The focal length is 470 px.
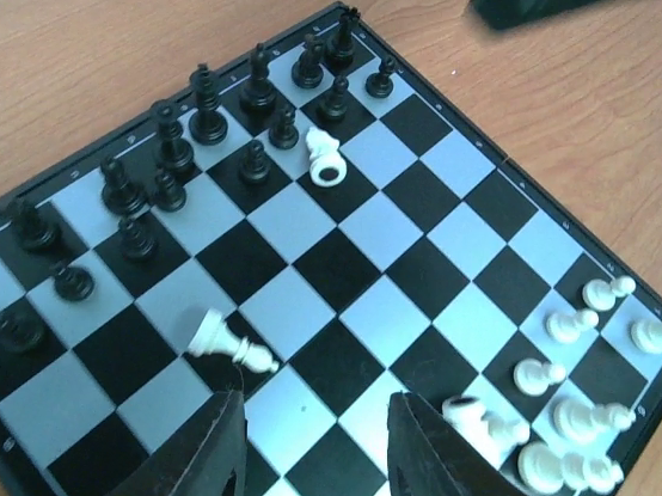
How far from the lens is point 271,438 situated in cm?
18.9

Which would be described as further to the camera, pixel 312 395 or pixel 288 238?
pixel 288 238

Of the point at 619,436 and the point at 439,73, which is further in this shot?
the point at 439,73

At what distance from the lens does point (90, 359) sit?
18.7 cm

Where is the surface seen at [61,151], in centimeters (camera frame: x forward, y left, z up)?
(23.5, 13.9, 5.0)

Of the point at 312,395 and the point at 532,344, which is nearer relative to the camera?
the point at 312,395

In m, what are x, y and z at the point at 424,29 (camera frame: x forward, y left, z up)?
(0.316, -0.063, 0.147)

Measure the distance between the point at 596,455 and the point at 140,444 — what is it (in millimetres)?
199

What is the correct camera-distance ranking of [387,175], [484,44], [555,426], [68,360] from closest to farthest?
[68,360]
[555,426]
[387,175]
[484,44]

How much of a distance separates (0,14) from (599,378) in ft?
1.226

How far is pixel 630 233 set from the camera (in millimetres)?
285

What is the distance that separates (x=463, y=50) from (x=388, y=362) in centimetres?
22.0

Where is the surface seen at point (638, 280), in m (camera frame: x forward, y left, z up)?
(0.253, -0.164, -0.017)

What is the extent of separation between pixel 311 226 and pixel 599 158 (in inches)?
7.92

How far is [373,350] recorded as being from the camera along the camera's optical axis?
0.211 meters

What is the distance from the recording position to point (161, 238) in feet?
0.694

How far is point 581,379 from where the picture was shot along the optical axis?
0.225 metres

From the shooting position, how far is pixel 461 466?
0.063 meters

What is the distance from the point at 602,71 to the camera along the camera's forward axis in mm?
333

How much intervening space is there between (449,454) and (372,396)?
0.142m

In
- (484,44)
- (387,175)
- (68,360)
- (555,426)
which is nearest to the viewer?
(68,360)

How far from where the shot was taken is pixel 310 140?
239 millimetres

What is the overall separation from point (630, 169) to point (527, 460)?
0.206 metres
